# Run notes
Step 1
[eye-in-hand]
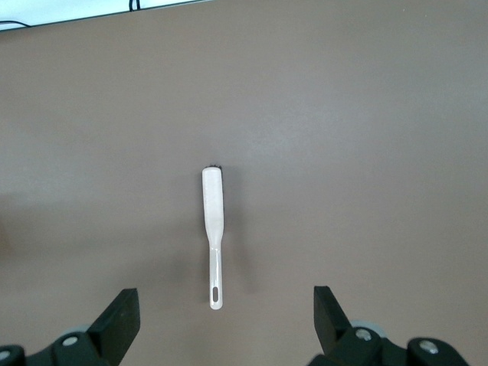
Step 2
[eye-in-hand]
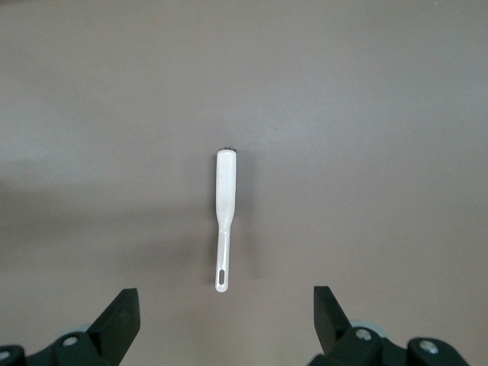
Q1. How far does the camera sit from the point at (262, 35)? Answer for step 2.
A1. 60.1 cm

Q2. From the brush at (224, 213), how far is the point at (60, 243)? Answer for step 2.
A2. 37.2 cm

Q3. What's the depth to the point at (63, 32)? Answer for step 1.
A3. 62.1 cm

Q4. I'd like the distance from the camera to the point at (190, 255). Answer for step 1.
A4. 63.9 cm

